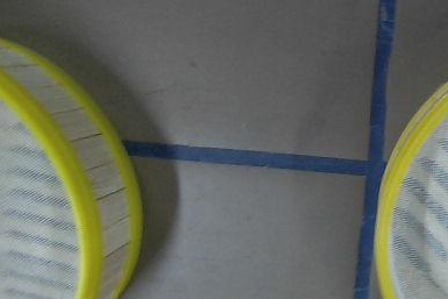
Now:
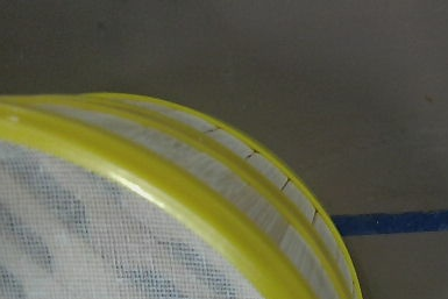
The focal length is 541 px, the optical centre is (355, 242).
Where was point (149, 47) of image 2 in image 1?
[1, 2]
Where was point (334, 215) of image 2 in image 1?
[125, 140]
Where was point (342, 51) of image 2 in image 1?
[132, 22]
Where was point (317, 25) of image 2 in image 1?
[115, 0]
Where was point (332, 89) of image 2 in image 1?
[124, 47]
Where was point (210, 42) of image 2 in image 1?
[42, 4]
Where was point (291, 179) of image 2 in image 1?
[86, 108]
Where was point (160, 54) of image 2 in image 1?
[8, 8]
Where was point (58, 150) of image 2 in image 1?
out of view
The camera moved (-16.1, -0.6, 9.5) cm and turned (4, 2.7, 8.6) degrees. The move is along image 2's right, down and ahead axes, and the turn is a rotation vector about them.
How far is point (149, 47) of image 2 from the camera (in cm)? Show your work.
In image 1: (1, 2)
Lens distortion: small
Without the rotation = (1, 2) rotated by (-4, -2.7, -8.6) degrees = (-57, 96)
Shift in x = -57 - 149 = -206 px
Pixels from centre = -57 - 355 = -412 px
Depth = (focal length × move right - pixels from centre × move ahead) / shift = (541 × (-16.1) - (-412) × 9.5) / (-206) = (-8710.1 - (-3914)) / (-206) = -4796.1 / (-206) = 23.3 cm
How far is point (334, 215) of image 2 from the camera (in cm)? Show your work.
In image 1: (125, 140)
Lens distortion: small
Without the rotation = (125, 140) rotated by (-4, -2.7, -8.6) degrees = (86, 214)
Shift in x = 86 - 334 = -248 px
Pixels from centre = 86 - 355 = -269 px
Depth = (focal length × move right - pixels from centre × move ahead) / shift = (541 × (-16.1) - (-269) × 9.5) / (-248) = (-8710.1 - (-2555.5)) / (-248) = -6154.6 / (-248) = 24.8 cm
